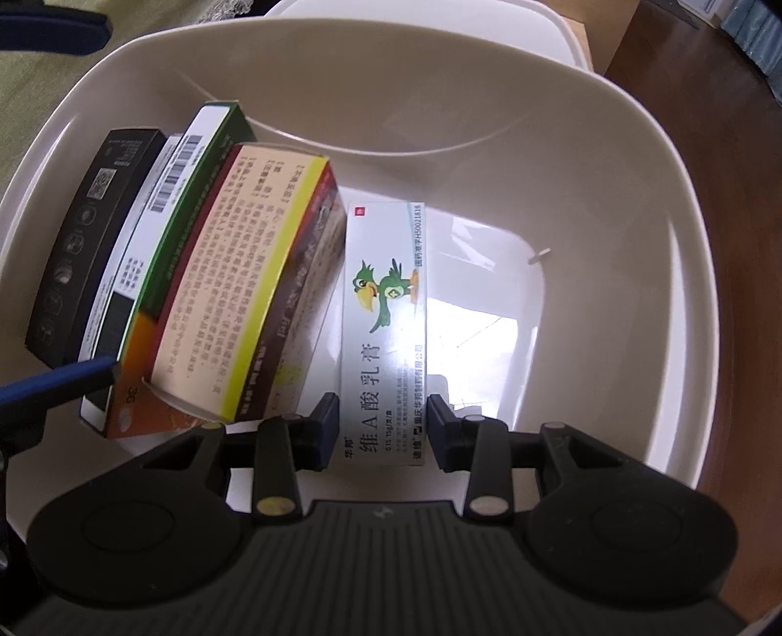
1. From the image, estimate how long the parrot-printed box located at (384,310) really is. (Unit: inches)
Probably 4.6 inches.
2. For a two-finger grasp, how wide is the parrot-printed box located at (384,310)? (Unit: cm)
Maybe 3.5 centimetres.
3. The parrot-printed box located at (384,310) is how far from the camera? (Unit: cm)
Approximately 15.2 centimetres.
